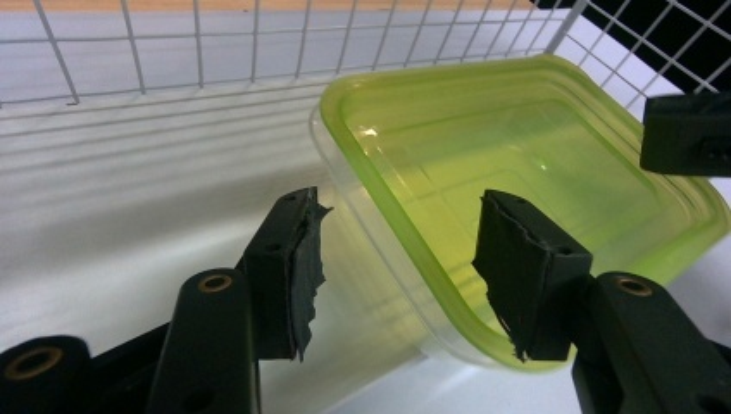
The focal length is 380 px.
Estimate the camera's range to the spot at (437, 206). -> ~7.0 in
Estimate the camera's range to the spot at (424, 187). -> ~7.2 in
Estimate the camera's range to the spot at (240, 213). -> ~5.9 in
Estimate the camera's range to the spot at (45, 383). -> ~1.9 in
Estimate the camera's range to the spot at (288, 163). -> ~6.7 in
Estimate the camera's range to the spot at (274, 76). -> ~8.0 in
